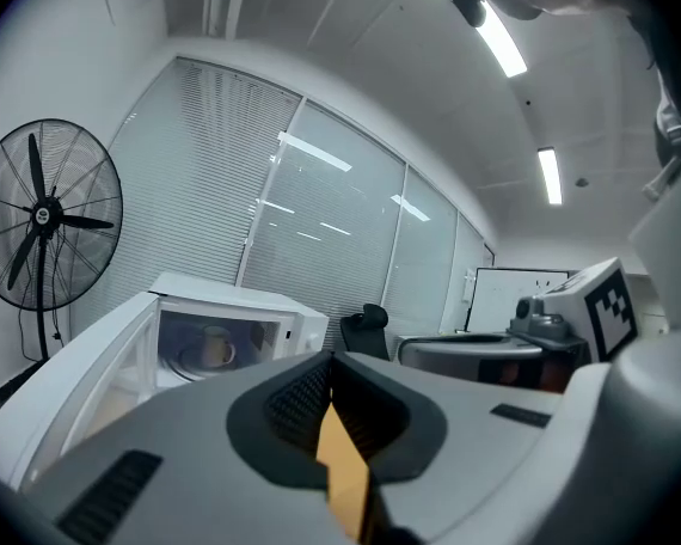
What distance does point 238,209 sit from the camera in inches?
35.29

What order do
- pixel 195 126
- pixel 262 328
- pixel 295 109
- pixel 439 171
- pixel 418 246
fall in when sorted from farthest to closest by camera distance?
pixel 439 171 > pixel 418 246 > pixel 295 109 > pixel 195 126 > pixel 262 328

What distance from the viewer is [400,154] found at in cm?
151.6

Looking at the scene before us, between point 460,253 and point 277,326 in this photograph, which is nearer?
point 277,326

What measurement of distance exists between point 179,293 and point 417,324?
76.61 inches

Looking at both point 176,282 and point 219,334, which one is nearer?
point 176,282

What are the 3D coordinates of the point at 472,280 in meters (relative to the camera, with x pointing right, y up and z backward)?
(2.087, -0.135, -2.534)

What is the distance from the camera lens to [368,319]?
115.6 cm

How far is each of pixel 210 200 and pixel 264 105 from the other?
76.5 cm

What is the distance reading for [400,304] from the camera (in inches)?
63.80

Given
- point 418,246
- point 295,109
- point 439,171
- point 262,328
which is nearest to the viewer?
point 262,328

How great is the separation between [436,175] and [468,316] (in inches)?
75.67

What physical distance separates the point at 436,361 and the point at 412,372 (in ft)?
0.173

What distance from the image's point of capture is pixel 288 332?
468 millimetres

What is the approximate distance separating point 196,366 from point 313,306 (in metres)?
0.835

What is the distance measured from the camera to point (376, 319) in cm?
122.6

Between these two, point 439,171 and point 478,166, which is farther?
point 478,166

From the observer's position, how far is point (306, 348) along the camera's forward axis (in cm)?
47.4

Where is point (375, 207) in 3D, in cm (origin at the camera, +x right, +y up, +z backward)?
(28.9, 52.5, -139.7)

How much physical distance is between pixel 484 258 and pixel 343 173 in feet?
10.360

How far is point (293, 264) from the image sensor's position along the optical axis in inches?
42.65

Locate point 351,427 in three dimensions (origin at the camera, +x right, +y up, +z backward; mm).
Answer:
(7, -85, -82)

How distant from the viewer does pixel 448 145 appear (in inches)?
81.84
